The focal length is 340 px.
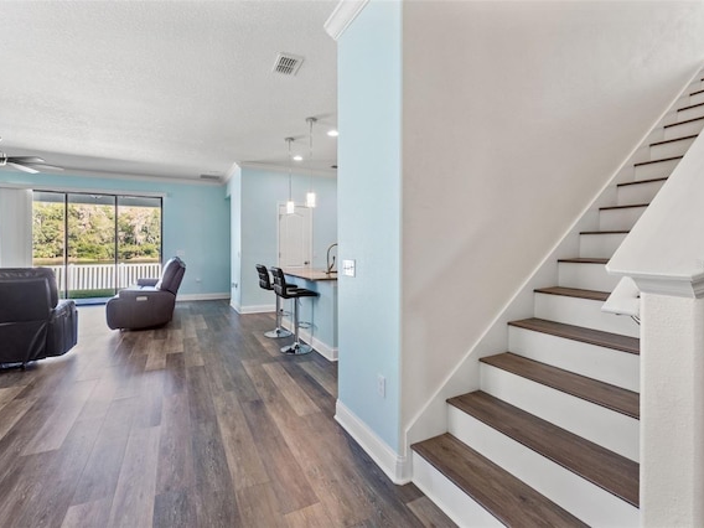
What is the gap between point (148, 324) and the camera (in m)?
5.06

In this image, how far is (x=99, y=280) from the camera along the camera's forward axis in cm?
769

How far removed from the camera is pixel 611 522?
1213mm

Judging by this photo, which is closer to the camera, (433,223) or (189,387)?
(433,223)

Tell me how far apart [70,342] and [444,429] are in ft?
13.7

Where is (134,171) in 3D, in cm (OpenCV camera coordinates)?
(-465, -197, 711)

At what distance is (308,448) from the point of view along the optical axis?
210cm

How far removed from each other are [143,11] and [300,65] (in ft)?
4.00

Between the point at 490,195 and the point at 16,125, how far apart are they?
5976 millimetres

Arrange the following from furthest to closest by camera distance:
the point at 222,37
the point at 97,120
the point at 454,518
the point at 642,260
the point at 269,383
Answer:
1. the point at 97,120
2. the point at 269,383
3. the point at 222,37
4. the point at 454,518
5. the point at 642,260

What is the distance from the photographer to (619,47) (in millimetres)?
2570

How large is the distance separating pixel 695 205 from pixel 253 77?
134 inches

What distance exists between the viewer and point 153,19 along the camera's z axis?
237 centimetres

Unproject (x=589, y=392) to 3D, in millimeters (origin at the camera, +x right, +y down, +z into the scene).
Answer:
(1066, 577, 1554)

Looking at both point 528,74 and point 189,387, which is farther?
point 189,387

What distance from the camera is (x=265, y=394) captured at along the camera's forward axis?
2.87m

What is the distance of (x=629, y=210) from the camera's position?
2.36 m

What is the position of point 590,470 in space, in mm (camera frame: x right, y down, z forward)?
(906, 786, 1315)

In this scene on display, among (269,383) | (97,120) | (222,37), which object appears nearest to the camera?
(222,37)

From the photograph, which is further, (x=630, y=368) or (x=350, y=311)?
(x=350, y=311)

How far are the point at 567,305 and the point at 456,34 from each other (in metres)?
1.68

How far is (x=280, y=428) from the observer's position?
2.34 meters

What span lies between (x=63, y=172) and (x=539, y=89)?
8.52 m
